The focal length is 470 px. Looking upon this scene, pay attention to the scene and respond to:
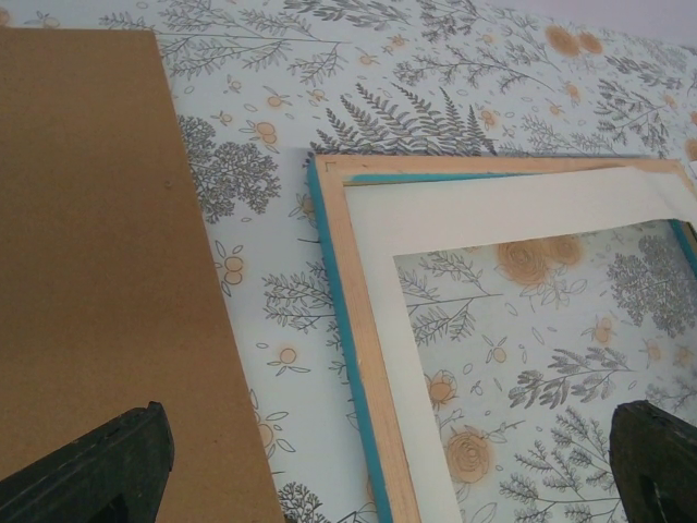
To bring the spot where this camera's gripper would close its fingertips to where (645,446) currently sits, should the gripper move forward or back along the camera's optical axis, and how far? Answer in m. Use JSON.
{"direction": "back", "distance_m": 0.017}

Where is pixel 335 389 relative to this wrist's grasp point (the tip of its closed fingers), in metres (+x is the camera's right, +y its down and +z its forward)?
(-0.014, 0.034, 0.157)

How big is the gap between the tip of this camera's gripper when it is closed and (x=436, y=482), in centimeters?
17.7

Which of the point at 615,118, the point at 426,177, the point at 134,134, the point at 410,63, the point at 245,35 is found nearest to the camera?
the point at 134,134

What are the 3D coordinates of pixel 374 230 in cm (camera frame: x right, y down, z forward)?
(1.7, -2.0, 29.9)

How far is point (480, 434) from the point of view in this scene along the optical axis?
0.27 metres

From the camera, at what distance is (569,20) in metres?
0.47

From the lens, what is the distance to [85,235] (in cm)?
24.3

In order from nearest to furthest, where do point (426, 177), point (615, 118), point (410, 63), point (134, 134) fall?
point (134, 134) < point (426, 177) < point (410, 63) < point (615, 118)

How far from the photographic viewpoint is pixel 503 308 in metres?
0.30

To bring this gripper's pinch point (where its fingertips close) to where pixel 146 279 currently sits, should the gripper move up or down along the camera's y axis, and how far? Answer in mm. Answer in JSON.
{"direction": "up", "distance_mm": 25}

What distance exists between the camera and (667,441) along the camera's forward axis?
7.2 cm

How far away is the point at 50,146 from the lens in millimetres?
256

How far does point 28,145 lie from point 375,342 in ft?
0.68

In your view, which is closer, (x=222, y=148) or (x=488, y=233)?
(x=222, y=148)

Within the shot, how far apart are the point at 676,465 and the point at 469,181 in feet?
0.94

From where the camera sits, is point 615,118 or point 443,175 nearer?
point 443,175

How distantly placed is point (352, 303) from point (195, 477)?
11.0 centimetres

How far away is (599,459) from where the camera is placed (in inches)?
11.02

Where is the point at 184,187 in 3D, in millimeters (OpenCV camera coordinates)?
(-91, -41, 268)

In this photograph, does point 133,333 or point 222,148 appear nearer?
point 133,333

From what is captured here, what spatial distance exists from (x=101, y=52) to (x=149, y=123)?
5.7cm

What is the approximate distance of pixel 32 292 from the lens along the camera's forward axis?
0.23m

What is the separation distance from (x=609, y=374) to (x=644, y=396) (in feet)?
0.10

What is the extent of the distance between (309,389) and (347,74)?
0.23 metres

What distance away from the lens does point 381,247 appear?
29.5 centimetres

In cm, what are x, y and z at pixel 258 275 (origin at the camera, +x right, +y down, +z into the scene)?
(-4.9, 0.8, 26.6)
